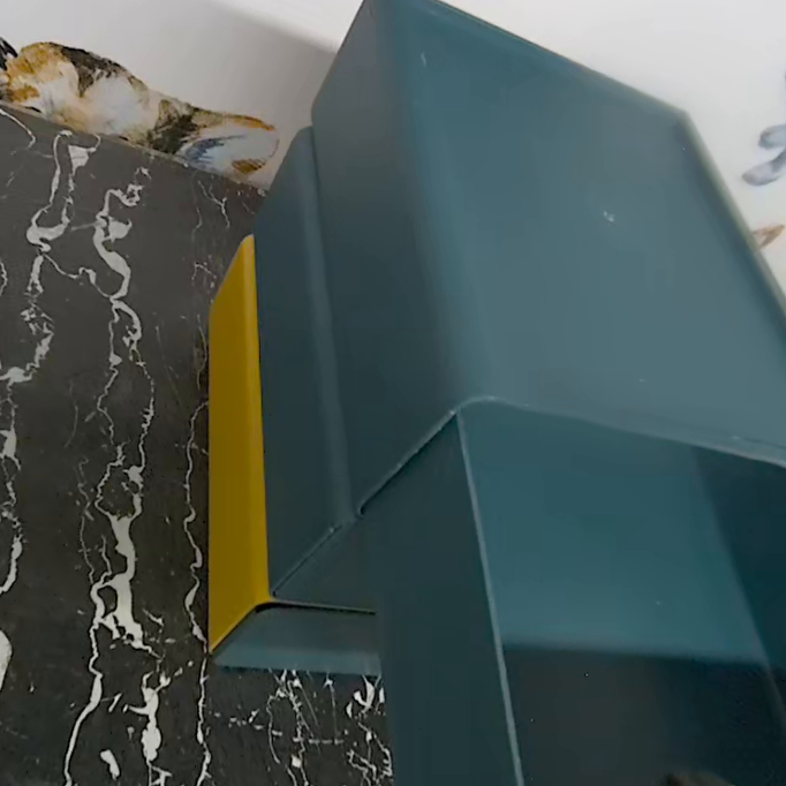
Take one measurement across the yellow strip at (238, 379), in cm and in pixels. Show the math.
Real span: about 19.1 cm
Edges: (238, 248), (238, 621)
Apparent span = 621 - 248 = 373 px
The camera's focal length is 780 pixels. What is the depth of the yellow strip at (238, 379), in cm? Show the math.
Depth = focal length * real span / apparent span = 780 * 19.1 / 373 = 39.9 cm
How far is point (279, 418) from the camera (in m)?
0.340
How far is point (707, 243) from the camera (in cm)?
32.9
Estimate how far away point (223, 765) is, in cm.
35.3
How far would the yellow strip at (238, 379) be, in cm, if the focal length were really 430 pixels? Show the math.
Depth = focal length * real span / apparent span = 430 * 19.1 / 373 = 22.0 cm
